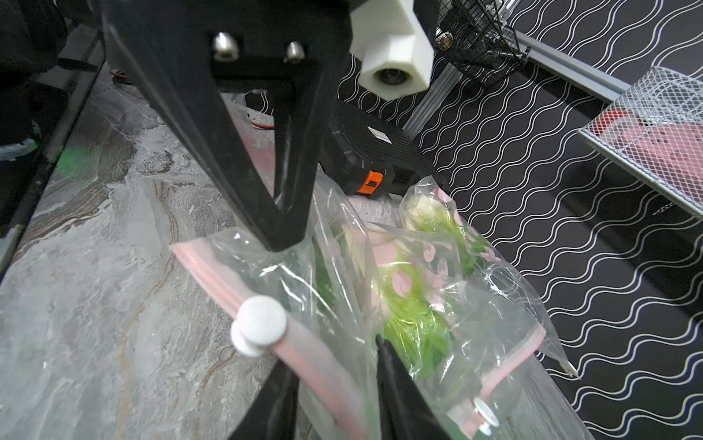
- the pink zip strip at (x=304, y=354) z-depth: 0.079 m
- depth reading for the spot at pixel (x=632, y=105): 0.358 m
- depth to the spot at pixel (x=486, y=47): 0.585 m
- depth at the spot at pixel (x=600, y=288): 0.478 m
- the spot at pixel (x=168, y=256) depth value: 0.238 m
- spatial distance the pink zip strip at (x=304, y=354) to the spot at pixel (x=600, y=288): 0.659 m
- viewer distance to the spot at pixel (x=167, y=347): 0.195 m
